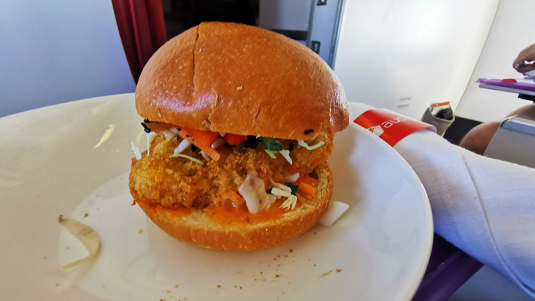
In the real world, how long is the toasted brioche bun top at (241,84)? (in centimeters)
8.1 centimeters or so.
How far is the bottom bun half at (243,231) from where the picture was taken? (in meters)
Approximately 0.123 meters.
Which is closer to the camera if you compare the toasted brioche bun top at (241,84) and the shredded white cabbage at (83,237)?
Closer: the toasted brioche bun top
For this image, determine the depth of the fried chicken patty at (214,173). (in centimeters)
I'd say 13.1 centimeters.
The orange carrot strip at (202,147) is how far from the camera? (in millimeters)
133 millimeters from the camera.
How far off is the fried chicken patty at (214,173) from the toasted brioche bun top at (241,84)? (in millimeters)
I get 41 millimeters.
